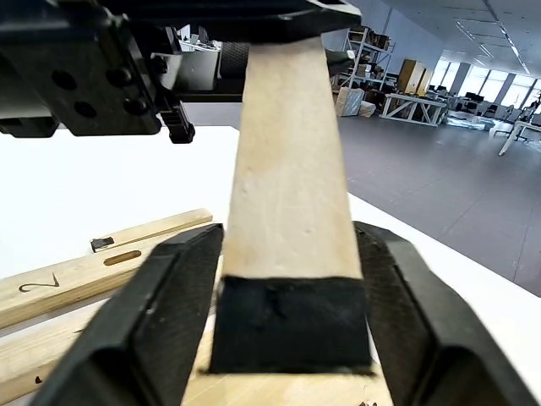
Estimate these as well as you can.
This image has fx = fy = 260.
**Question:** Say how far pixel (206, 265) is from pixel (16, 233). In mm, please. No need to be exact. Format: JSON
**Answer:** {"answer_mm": 344}

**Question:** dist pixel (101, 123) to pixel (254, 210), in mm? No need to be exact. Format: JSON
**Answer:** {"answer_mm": 82}

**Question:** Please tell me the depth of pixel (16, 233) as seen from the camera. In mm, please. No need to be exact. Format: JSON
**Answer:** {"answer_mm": 290}

